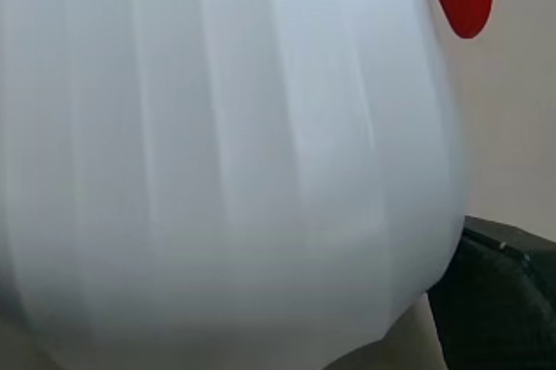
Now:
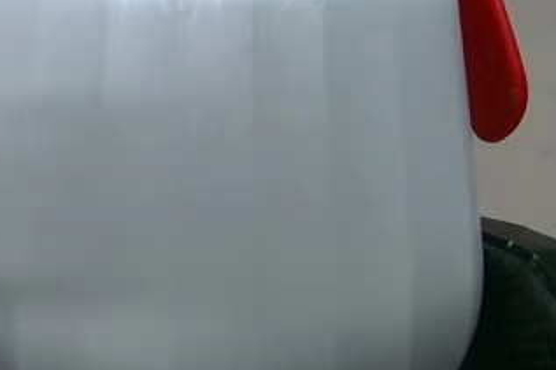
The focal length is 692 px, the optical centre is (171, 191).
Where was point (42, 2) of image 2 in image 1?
moved
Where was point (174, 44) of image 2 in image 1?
moved
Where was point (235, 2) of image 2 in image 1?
moved
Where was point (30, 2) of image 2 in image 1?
moved
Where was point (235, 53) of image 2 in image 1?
moved
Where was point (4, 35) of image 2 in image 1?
moved
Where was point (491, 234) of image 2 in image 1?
on the gripper
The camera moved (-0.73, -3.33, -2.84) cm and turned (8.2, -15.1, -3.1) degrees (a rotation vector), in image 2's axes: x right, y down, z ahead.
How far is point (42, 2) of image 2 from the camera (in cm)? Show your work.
In image 1: it moved, so can't triangulate
Depth ≈ 7.8 cm
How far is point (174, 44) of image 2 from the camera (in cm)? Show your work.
In image 1: it moved, so can't triangulate
Depth ≈ 7.4 cm
